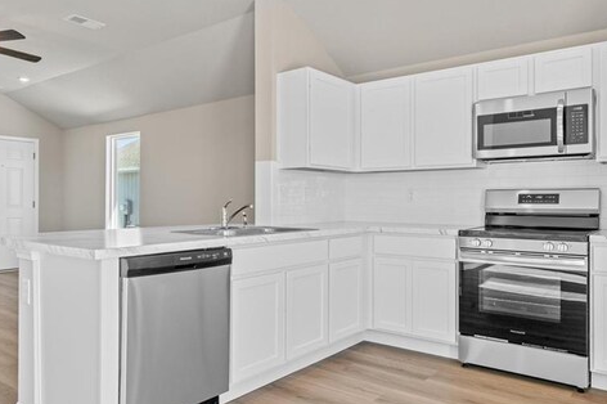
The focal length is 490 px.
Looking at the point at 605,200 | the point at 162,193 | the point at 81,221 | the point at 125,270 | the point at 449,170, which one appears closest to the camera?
the point at 125,270

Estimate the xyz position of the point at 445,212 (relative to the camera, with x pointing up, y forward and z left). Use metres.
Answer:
(-0.09, 4.16, -1.22)

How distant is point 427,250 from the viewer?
3.56 meters

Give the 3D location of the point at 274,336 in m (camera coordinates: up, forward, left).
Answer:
(-0.83, 3.02, 0.18)

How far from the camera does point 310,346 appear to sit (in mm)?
3291

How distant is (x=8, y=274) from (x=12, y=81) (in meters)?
2.80

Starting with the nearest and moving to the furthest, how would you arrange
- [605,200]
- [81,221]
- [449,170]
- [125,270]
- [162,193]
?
1. [125,270]
2. [605,200]
3. [449,170]
4. [162,193]
5. [81,221]

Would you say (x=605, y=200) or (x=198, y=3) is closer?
(x=605, y=200)

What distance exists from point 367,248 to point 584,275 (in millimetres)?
1535

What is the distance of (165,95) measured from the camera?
6.48m

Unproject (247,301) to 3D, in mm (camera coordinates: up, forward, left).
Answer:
(-576, 2825, 322)

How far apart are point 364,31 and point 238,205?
8.69 feet

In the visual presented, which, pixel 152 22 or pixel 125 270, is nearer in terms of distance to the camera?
pixel 125 270

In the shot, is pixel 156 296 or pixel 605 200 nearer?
pixel 156 296

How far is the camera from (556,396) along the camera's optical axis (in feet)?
9.32

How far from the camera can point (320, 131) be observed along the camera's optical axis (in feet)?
13.0

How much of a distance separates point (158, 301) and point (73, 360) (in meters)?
0.46

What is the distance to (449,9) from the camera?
370 centimetres

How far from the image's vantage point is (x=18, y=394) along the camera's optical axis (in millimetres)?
2693

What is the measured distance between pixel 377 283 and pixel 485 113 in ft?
5.03

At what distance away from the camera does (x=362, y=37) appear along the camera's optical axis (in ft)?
13.9

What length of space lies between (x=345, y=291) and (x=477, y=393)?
3.76ft

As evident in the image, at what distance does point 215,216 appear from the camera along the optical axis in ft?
20.8
